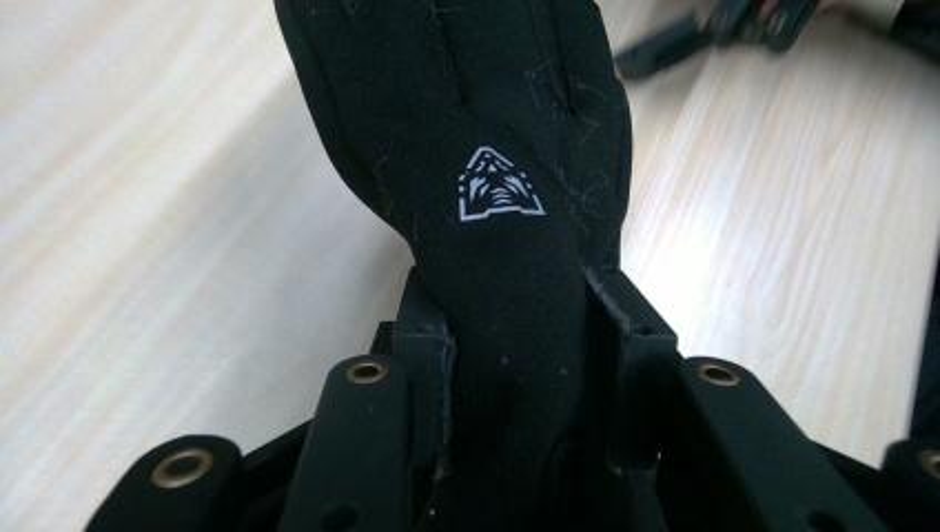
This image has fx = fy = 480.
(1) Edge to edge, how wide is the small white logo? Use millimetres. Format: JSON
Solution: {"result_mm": 12}
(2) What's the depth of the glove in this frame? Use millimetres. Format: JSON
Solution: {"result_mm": 96}
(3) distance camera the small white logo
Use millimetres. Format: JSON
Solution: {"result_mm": 87}
